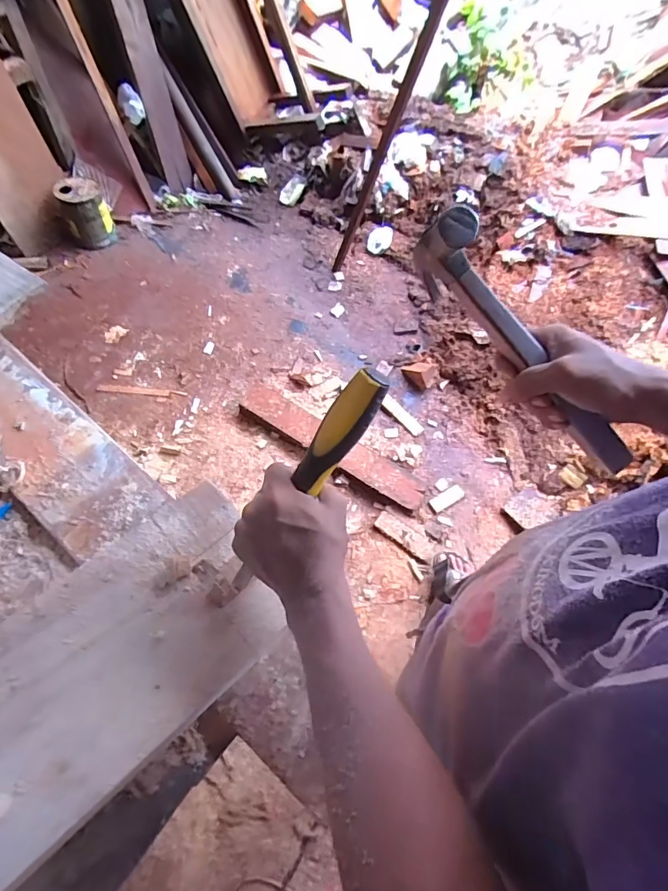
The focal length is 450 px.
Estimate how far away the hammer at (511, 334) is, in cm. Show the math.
Opposite edges: (442, 212), (613, 475)
Physical size across the line of sight ≈ 26.6 cm
Size in the image = sqrt((613 - 442)^2 + (475 - 212)^2) = 314 px
Depth = focal length * physical size / size in the image = 450 * 26.6 / 314 = 38.1 cm
